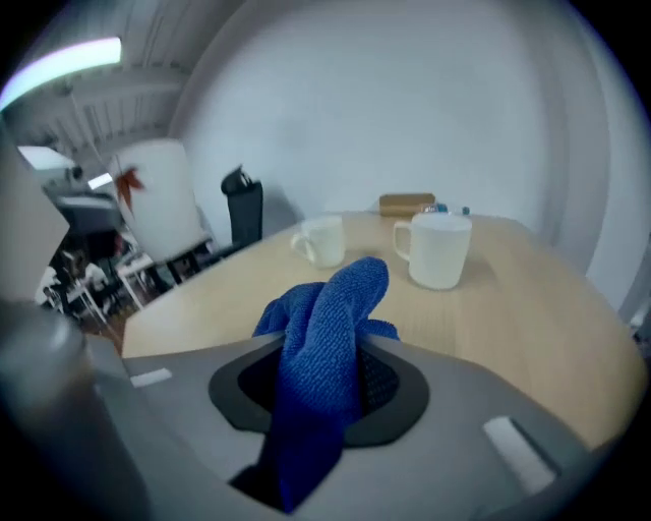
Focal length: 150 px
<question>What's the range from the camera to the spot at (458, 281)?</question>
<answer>20.1 centimetres</answer>
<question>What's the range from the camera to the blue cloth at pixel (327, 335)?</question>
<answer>7.4 centimetres</answer>
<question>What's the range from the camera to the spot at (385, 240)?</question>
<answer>40.5 centimetres</answer>
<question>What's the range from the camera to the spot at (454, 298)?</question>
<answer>17.9 centimetres</answer>
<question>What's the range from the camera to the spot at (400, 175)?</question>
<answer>61.1 centimetres</answer>
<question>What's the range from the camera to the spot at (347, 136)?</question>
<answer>64.7 centimetres</answer>
